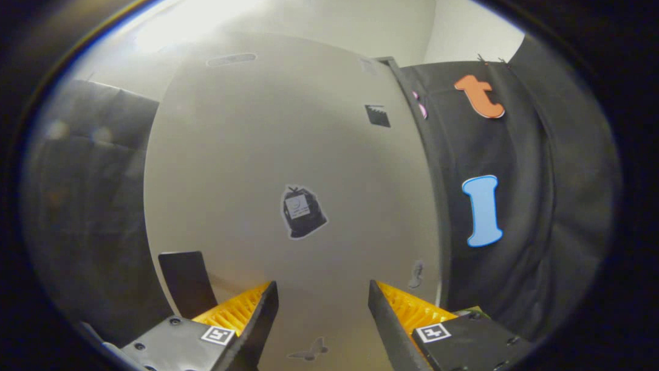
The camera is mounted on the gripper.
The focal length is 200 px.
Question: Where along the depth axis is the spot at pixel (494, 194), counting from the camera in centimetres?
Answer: 55.6

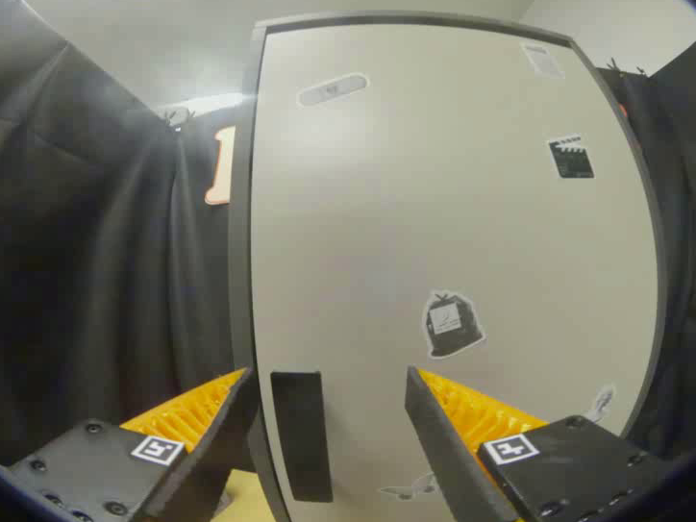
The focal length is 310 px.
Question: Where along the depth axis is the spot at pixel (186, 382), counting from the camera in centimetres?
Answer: 33.6

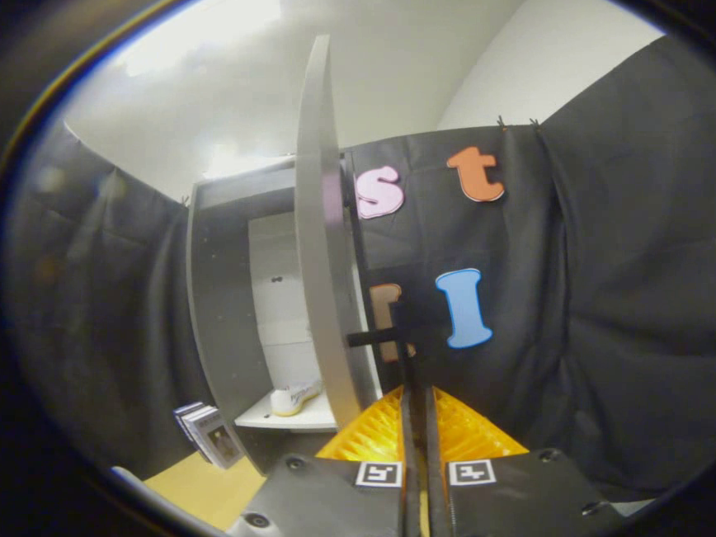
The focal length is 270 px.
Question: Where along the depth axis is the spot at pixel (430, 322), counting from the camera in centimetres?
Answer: 34.6

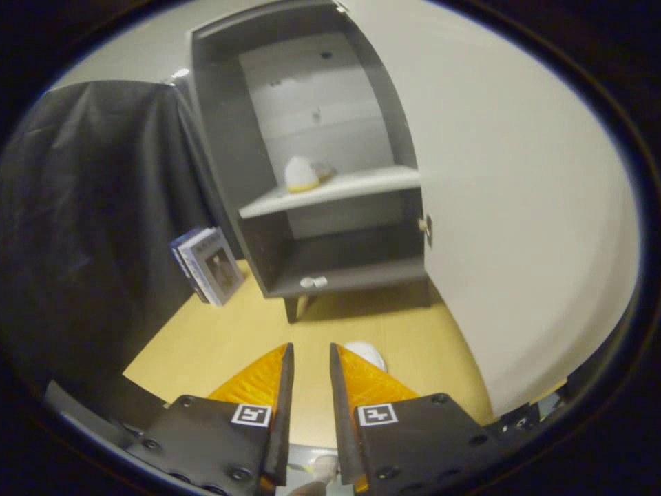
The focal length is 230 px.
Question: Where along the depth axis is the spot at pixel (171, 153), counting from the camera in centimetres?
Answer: 30.2

